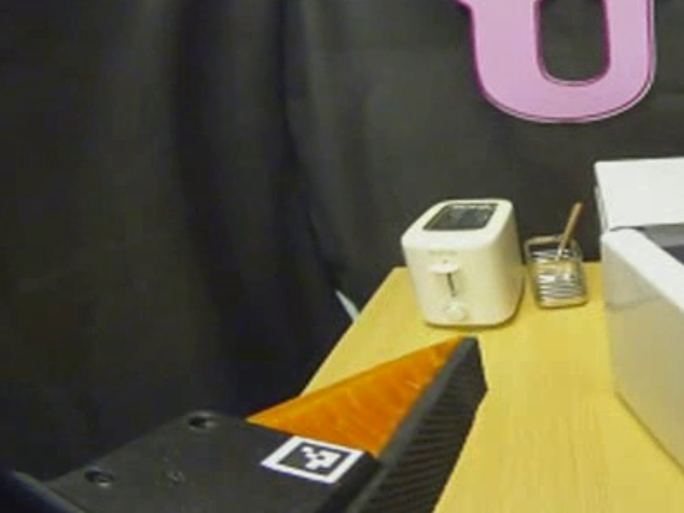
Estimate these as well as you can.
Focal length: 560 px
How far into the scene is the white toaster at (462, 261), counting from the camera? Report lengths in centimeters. I'd estimate 66.9 cm.
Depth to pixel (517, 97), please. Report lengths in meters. Roughly 0.736 m.
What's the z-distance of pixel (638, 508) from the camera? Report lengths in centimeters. Estimated at 37.5 cm.
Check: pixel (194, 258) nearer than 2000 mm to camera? yep
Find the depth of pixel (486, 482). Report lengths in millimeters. Looks like 466 mm.
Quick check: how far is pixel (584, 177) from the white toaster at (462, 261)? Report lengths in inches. Somewhere around 10.6 in.
